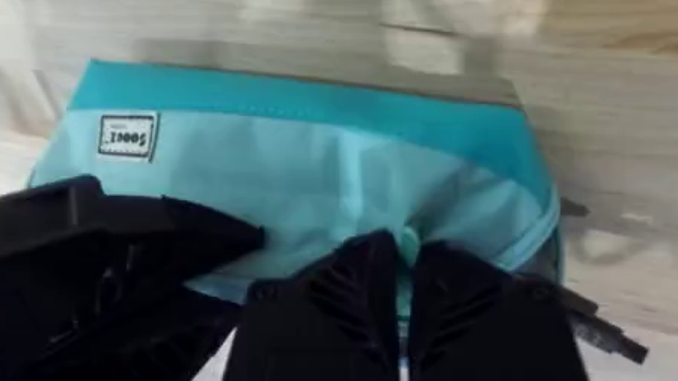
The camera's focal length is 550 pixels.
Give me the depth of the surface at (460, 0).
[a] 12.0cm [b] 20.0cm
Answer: b
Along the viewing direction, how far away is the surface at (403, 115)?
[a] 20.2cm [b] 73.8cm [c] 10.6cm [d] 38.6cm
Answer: a
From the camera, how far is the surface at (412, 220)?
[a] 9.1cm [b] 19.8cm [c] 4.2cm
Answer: b
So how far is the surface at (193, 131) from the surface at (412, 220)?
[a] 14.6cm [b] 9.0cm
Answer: b
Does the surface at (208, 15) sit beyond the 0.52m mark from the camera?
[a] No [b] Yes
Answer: a
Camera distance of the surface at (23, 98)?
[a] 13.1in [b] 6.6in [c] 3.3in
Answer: a
